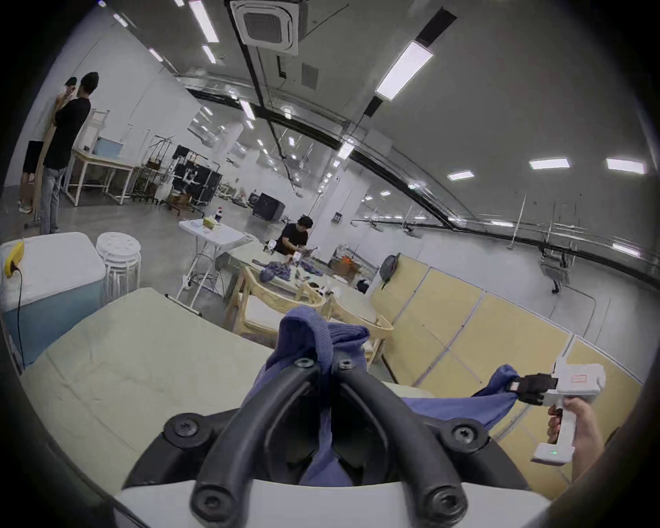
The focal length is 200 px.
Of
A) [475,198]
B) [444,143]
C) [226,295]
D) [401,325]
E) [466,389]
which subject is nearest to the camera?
[466,389]

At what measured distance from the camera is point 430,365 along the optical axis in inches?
63.98

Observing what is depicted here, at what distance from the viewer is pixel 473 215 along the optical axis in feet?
23.939

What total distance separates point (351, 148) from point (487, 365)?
5.451 metres

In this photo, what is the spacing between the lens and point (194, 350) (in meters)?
0.619

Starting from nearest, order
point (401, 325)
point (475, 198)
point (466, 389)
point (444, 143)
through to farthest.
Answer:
point (466, 389), point (401, 325), point (444, 143), point (475, 198)

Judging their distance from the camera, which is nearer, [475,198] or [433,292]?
[433,292]

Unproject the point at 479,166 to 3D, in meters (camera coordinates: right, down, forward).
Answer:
(4.574, -3.018, 4.333)

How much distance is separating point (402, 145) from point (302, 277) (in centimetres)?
653.2

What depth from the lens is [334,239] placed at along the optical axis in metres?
6.738

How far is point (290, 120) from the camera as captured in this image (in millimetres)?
4930

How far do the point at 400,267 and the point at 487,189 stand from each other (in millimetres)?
5446

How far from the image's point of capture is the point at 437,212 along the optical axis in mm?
6489

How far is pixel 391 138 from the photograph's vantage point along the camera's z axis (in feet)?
19.459

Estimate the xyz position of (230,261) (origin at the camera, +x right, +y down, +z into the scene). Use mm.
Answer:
(-986, -34, 1780)

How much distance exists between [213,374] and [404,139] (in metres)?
7.494

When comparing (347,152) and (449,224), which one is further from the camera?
(449,224)

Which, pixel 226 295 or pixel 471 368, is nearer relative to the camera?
pixel 471 368

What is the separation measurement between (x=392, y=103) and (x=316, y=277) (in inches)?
208.40

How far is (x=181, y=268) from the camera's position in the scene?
1.985 m

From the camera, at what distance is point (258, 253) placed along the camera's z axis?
7.618 feet

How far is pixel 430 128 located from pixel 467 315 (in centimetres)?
540.8

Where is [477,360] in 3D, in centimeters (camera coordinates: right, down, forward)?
(123.0, 79.0, 119.7)
